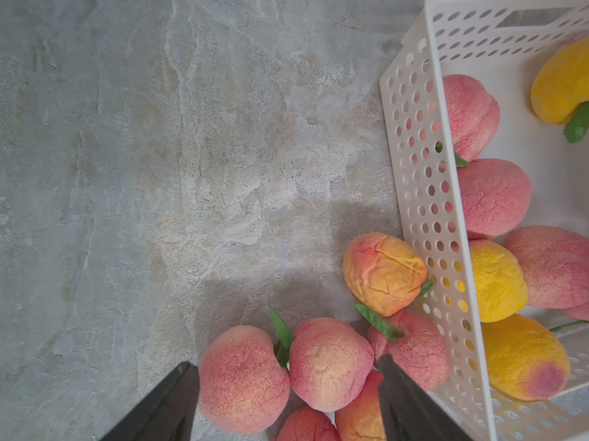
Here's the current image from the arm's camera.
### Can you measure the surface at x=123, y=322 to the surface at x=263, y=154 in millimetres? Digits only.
186

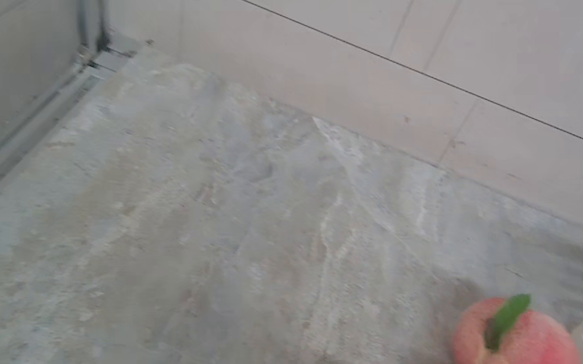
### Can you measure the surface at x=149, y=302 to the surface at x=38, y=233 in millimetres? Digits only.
91

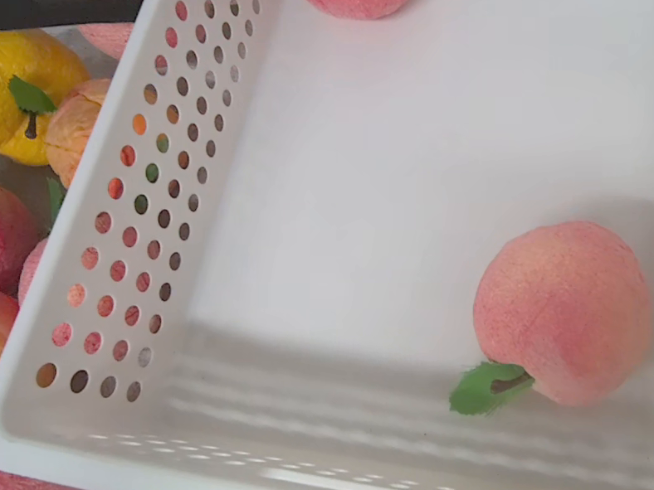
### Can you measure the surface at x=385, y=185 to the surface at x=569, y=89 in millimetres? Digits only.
110

